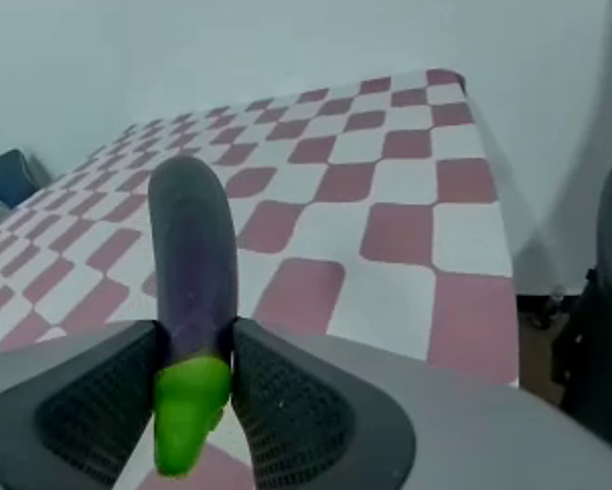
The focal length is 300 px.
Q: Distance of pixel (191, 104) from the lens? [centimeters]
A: 79.5 cm.
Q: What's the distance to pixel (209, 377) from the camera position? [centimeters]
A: 10.8 cm.
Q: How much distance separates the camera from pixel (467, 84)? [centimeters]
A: 60.2 cm.
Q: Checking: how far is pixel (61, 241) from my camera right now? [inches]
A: 16.4 in.
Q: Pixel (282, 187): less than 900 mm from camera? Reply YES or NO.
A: YES.
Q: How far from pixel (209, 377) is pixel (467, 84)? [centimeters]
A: 72.9 cm.
